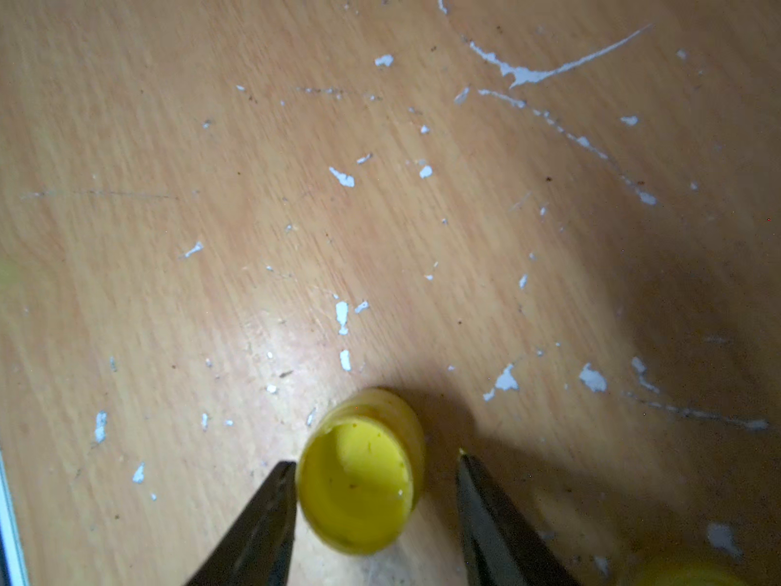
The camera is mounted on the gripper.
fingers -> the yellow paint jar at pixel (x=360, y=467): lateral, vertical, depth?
Left: 3 millimeters, up: 8 millimeters and back: 3 millimeters.
